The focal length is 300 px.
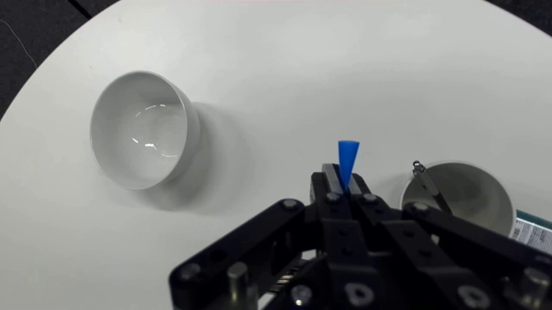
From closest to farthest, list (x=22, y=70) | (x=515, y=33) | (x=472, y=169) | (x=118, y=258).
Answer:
(x=472, y=169), (x=515, y=33), (x=118, y=258), (x=22, y=70)

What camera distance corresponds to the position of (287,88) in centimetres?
40.6

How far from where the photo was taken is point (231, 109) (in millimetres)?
430

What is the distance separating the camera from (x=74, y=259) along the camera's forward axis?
510mm

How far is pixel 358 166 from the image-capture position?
37.8 cm

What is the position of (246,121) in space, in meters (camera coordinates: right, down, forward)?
(-0.037, -0.048, 0.423)

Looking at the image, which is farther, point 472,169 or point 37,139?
point 37,139

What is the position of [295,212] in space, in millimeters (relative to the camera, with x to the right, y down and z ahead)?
(10, 23, 117)

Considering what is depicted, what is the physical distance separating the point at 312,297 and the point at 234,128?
366mm

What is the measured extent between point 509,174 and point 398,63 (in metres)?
0.179

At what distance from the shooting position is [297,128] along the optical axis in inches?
15.81

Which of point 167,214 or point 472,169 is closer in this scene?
point 472,169

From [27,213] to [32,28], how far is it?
1501mm

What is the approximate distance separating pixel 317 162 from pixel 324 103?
7.8 cm

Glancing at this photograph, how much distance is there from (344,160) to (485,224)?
0.233 meters

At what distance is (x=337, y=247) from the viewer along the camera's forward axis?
8.9 centimetres

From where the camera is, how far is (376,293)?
69 millimetres

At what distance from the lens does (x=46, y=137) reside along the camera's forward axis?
0.535 metres

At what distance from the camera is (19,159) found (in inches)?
21.86

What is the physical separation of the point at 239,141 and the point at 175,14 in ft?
0.744

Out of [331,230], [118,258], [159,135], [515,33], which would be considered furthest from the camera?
[118,258]

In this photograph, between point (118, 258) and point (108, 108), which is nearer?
point (108, 108)

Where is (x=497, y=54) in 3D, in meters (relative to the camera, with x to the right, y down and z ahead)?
(0.256, -0.114, 0.336)
